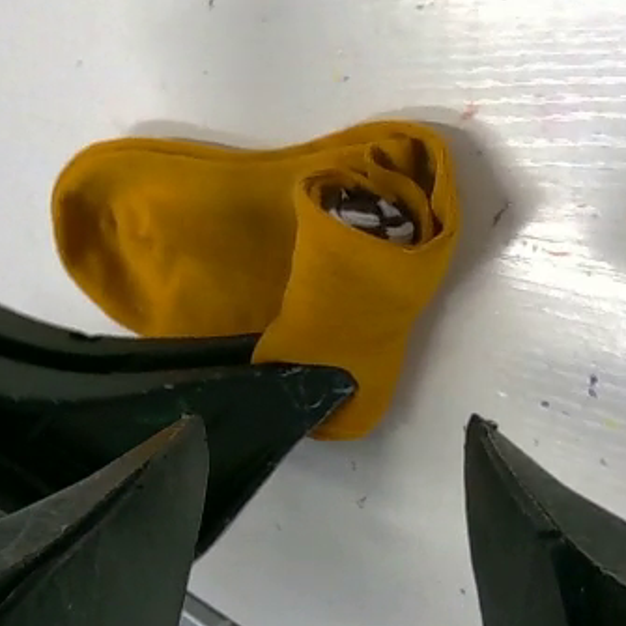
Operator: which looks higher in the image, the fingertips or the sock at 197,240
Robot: The sock at 197,240.
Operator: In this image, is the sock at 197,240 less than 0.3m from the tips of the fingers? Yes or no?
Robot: Yes.
